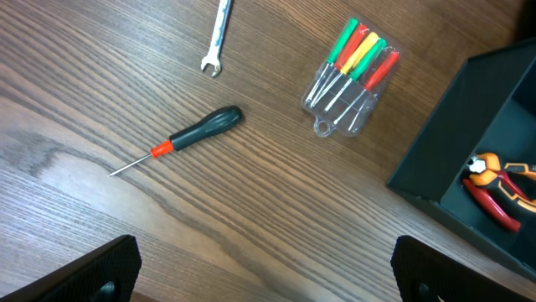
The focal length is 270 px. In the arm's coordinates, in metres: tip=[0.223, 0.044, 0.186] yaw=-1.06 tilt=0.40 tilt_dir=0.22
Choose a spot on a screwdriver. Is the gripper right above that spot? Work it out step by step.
Screwdriver: pixel (222, 120)
Where the gripper would land: (244, 169)
Error right in the image ≈ -0.023 m
Error up in the image ≈ 0.051 m
Image right, in the arm's axes = (cos(yaw), sin(yaw)) = (cos(-1.06), sin(-1.06)) = (0.489, -0.872)
Image up, in the arm's axes = (-sin(yaw), cos(yaw)) = (0.872, 0.489)
Move = error right × image right + error up × image up = -0.023 × (0.489, -0.872) + 0.051 × (0.872, 0.489) = (0.033, 0.045) m
New position = tip + move = (0.223, 0.044) + (0.033, 0.045) = (0.256, 0.089) m
Length of the move = √(0.033² + 0.045²) = 0.056 m
Lined up (within 0.02 m)? 0.056 ≥ 0.02, so no
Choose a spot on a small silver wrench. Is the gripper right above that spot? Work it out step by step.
Small silver wrench: pixel (211, 59)
Where the gripper would land: (244, 169)
Error right in the image ≈ -0.035 m
Error up in the image ≈ 0.112 m
Image right, in the arm's axes = (cos(yaw), sin(yaw)) = (cos(-1.06), sin(-1.06)) = (0.489, -0.872)
Image up, in the arm's axes = (-sin(yaw), cos(yaw)) = (0.872, 0.489)
Move = error right × image right + error up × image up = -0.035 × (0.489, -0.872) + 0.112 × (0.872, 0.489) = (0.081, 0.085) m
New position = tip + move = (0.223, 0.044) + (0.081, 0.085) = (0.304, 0.129) m
Length of the move = √(0.081² + 0.085²) = 0.117 m
Lined up (within 0.02 m)? 0.117 ≥ 0.02, so no
